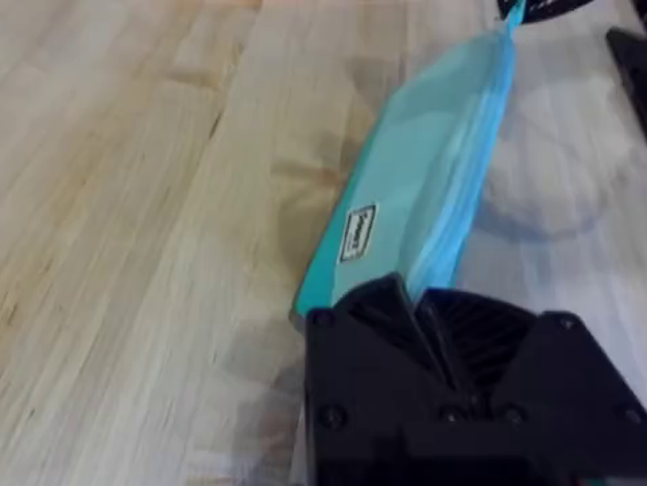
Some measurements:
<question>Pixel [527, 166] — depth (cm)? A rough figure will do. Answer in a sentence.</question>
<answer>From the lens, pixel [527, 166] is about 41 cm away.</answer>
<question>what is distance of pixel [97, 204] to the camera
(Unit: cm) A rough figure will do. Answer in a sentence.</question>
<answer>Along the camera's viewing axis, pixel [97, 204] is 28 cm out.</answer>
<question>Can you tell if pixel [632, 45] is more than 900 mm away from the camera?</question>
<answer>nope</answer>
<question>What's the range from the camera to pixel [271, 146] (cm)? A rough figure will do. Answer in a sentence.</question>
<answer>The distance from the camera to pixel [271, 146] is 34 cm.</answer>
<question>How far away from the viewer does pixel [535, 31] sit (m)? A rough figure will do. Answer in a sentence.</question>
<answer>The distance between the lens and pixel [535, 31] is 0.56 m.</answer>
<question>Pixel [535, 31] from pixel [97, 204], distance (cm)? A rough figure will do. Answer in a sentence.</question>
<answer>Pixel [535, 31] and pixel [97, 204] are 51 cm apart.</answer>
